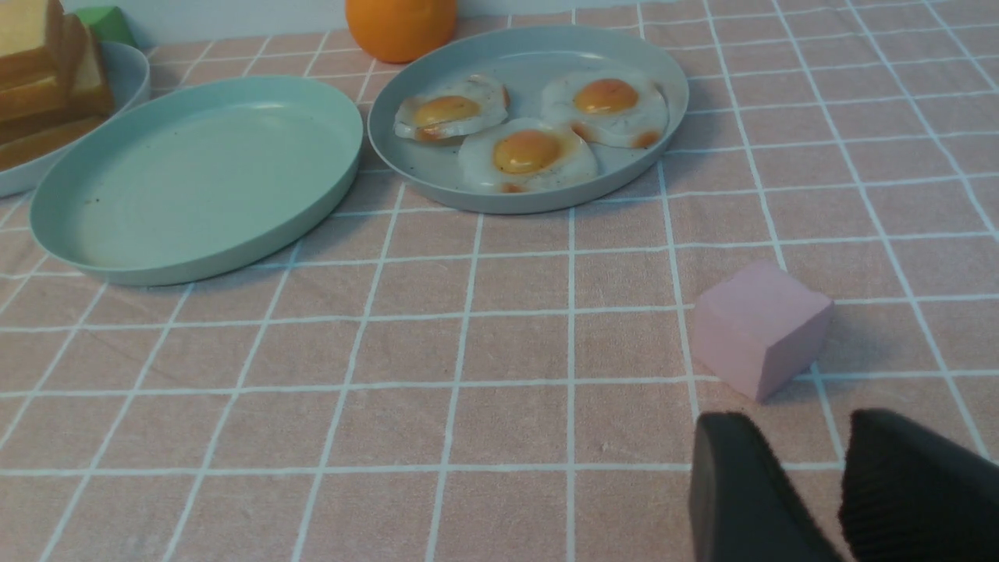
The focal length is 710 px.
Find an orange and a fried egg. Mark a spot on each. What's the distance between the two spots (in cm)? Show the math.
Orange: pixel (400, 28), depth ≈ 48.8 cm
Fried egg: pixel (609, 102), depth ≈ 42.6 cm
Offset in the image plane ≈ 15.1 cm
Depth offset = 48.8 - 42.6 = 6.2 cm
Distance = sqrt(offset in the image plane^2 + depth offset^2) = sqrt(15.1^2 + 6.2^2) = 16.3 cm
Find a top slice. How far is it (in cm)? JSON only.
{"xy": [40, 48], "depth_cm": 41.4}
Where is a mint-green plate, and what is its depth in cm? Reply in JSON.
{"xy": [209, 176], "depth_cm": 42.8}
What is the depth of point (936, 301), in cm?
30.0
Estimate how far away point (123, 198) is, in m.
0.421
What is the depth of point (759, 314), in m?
0.258
